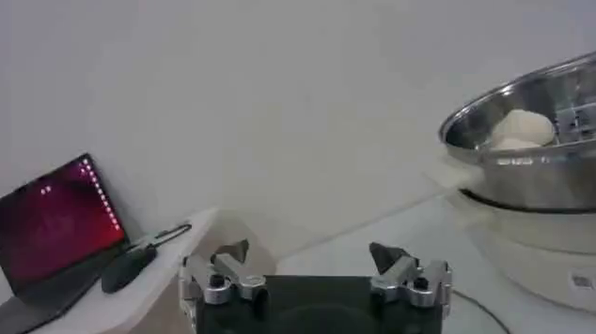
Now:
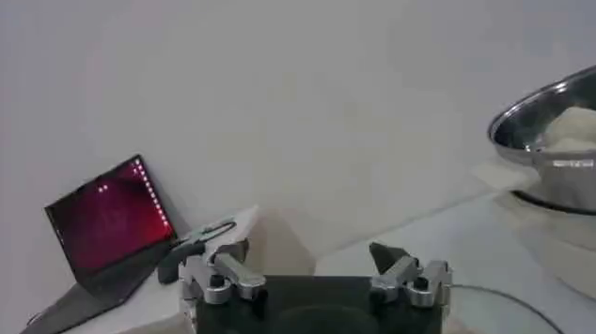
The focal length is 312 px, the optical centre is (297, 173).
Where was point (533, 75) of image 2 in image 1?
[484, 79]
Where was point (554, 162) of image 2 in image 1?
[498, 161]
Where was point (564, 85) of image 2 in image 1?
[509, 89]
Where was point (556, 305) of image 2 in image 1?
[501, 301]
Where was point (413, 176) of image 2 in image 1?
[372, 177]
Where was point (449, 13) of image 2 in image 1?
[406, 15]
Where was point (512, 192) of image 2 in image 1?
[462, 191]
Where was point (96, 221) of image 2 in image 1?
[37, 227]
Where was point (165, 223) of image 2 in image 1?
[117, 227]
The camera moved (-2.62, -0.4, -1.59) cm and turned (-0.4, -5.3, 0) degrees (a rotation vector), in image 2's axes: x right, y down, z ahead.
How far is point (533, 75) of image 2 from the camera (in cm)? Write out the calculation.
Match in image 1: (484, 79)
Lens distortion: small
Without the rotation = (484, 79) rotated by (0.4, 5.3, 0) degrees = (526, 71)
Shift in x = 526 - 533 = -7 px, too small to triangulate
Depth ≈ 60.1 cm
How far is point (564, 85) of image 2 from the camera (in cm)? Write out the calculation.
Match in image 1: (509, 89)
Lens distortion: small
Without the rotation = (509, 89) rotated by (0.4, 5.3, 0) degrees = (555, 81)
Shift in x = 555 - 564 = -9 px, too small to triangulate
Depth ≈ 46.8 cm
